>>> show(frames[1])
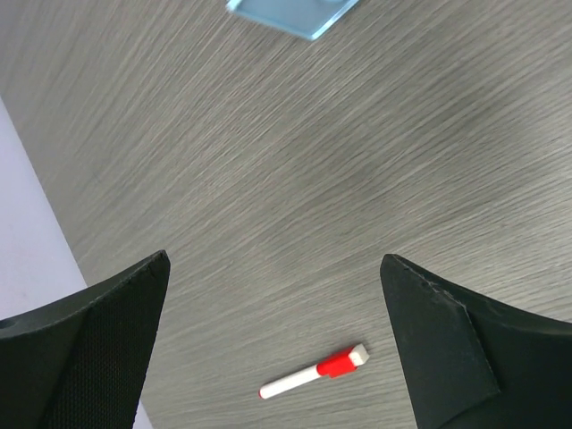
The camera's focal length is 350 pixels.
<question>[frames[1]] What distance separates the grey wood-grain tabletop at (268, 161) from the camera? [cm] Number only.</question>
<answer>25.5</answer>
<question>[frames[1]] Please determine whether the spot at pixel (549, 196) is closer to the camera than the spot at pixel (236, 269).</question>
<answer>Yes.</answer>
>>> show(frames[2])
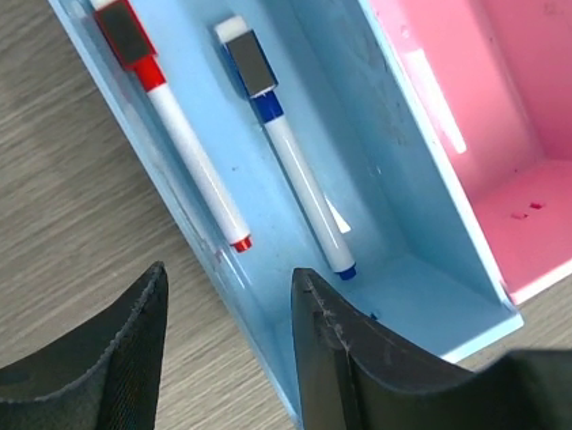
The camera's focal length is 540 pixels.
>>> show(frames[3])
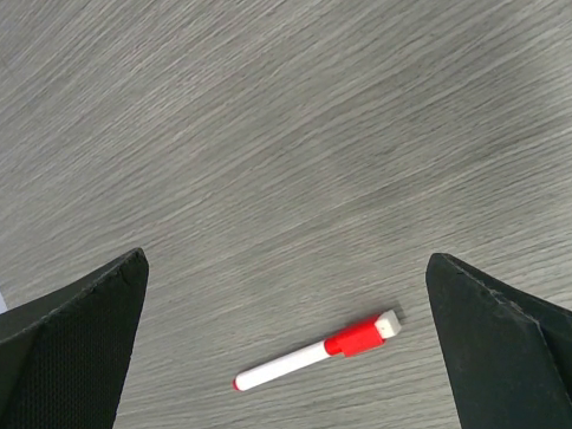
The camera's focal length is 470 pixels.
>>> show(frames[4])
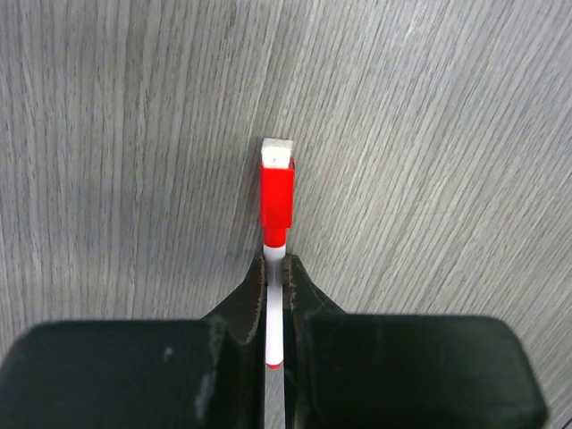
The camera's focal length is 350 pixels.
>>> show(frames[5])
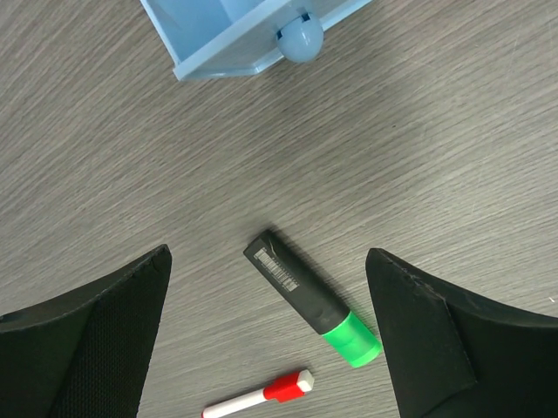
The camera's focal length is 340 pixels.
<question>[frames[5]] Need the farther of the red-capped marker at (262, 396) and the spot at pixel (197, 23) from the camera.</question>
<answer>red-capped marker at (262, 396)</answer>
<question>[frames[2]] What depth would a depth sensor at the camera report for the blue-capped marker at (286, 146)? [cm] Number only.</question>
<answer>20.8</answer>
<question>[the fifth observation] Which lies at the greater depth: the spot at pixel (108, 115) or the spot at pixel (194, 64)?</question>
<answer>spot at pixel (108, 115)</answer>
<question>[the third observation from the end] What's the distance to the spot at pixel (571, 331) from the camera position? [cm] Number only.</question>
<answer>8.2</answer>
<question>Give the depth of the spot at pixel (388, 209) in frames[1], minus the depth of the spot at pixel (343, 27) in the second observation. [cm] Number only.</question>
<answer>5.0</answer>
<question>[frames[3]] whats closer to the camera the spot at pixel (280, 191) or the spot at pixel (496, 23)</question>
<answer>spot at pixel (496, 23)</answer>
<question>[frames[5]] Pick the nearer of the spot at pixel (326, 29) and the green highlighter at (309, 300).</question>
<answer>spot at pixel (326, 29)</answer>
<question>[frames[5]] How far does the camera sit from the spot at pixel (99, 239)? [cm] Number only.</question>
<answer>25.4</answer>
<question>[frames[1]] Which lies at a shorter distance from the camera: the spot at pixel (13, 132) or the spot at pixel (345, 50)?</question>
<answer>spot at pixel (345, 50)</answer>
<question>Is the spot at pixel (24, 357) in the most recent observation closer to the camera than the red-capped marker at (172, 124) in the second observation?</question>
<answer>Yes.</answer>
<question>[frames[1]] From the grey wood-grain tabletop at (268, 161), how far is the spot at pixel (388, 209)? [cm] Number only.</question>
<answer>9.3</answer>
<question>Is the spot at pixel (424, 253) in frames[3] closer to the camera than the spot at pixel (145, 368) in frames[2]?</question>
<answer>No.</answer>
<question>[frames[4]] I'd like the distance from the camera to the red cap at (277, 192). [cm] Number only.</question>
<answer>12.5</answer>
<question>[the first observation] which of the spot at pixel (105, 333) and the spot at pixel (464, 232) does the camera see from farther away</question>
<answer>spot at pixel (464, 232)</answer>
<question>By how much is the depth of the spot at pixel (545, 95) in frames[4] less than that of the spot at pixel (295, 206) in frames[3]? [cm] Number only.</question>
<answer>11.8</answer>
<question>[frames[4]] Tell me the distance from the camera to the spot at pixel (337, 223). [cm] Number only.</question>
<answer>14.7</answer>
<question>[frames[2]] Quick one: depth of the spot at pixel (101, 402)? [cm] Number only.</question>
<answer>6.7</answer>
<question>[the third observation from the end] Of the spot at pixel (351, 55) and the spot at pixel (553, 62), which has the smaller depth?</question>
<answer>spot at pixel (553, 62)</answer>
